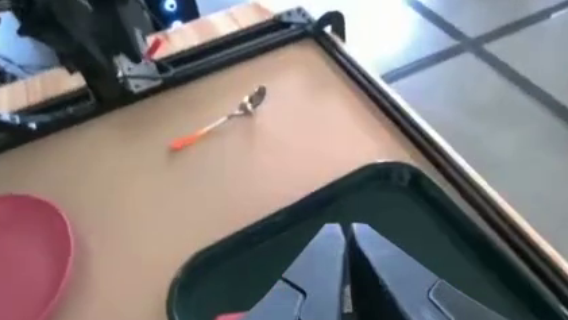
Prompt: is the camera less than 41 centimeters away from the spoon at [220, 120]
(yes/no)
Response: no

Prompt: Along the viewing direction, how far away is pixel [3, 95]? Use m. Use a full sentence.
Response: From where the picture was taken, pixel [3, 95] is about 0.883 meters away.

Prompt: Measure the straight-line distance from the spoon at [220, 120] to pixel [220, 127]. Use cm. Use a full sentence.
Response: The vector from the spoon at [220, 120] to pixel [220, 127] has a length of 1.4 centimeters.

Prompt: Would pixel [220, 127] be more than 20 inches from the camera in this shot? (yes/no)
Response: yes

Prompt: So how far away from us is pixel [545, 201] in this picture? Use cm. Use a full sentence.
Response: The estimated depth of pixel [545, 201] from the camera is 154.3 centimeters.

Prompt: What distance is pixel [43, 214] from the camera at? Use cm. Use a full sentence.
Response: Pixel [43, 214] lies at roughly 62.4 centimeters from the camera.

